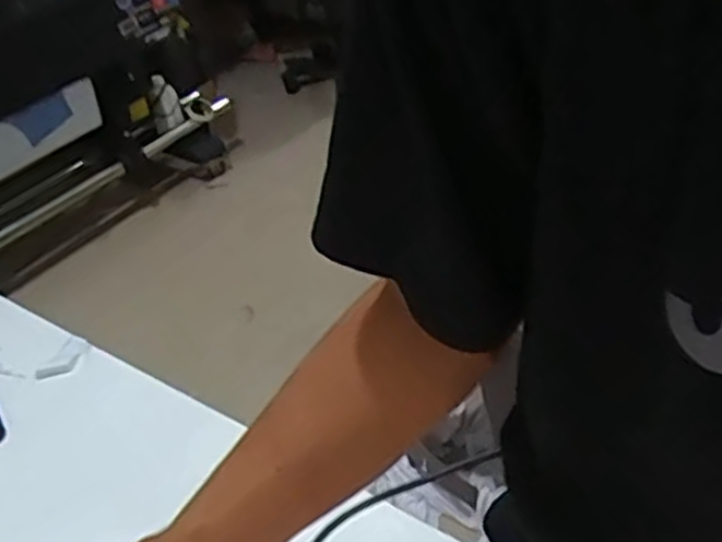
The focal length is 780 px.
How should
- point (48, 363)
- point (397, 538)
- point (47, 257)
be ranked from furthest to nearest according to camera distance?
1. point (47, 257)
2. point (48, 363)
3. point (397, 538)

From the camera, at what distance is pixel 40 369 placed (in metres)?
0.797

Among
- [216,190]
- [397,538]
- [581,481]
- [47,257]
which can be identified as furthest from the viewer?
[216,190]

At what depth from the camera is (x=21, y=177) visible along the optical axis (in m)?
2.265

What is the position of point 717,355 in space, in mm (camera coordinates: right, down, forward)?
(120, 29, 263)

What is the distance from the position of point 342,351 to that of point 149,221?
226.9 centimetres

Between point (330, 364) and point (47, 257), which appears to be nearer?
point (330, 364)

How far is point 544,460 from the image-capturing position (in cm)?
42.3

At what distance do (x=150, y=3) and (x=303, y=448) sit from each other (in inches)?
83.24

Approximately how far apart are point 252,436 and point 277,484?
3.3 cm

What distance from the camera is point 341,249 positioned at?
0.406m

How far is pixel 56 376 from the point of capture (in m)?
0.797

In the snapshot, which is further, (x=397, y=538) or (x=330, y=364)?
(x=397, y=538)

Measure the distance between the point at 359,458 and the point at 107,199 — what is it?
2.256 meters

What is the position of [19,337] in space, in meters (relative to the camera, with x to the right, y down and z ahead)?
(-0.372, 0.072, 0.842)

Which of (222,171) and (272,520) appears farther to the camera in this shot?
(222,171)

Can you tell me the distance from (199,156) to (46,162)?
571 millimetres

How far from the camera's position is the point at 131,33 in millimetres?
2207

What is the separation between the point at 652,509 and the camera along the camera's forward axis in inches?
15.39

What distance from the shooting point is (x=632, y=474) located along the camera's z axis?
0.398 m

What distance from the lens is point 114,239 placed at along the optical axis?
8.245 ft

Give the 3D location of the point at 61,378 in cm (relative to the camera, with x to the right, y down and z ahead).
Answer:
(-30.8, 11.1, 79.6)

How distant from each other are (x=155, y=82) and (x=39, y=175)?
1.557ft
